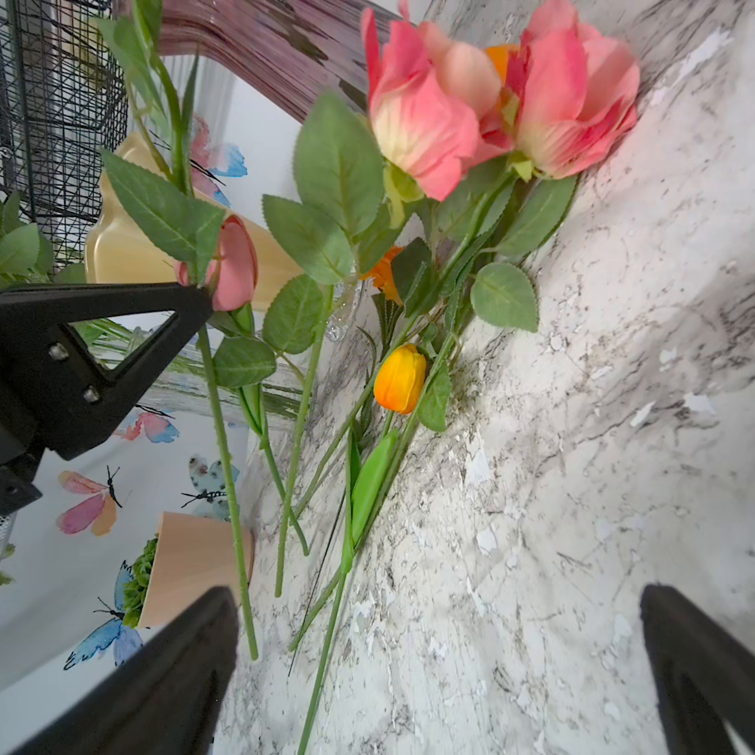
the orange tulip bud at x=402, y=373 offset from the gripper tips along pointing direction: 19.4 cm
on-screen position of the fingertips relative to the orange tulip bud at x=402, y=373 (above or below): below
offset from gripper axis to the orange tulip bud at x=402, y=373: 2.0 cm to the left, then 3.9 cm down
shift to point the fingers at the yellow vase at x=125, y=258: 24.8 cm to the left, then 1.4 cm up
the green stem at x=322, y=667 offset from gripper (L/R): 8.9 cm to the left
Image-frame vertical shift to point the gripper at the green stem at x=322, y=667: down
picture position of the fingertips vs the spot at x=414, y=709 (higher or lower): higher
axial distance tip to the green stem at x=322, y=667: 14.7 cm
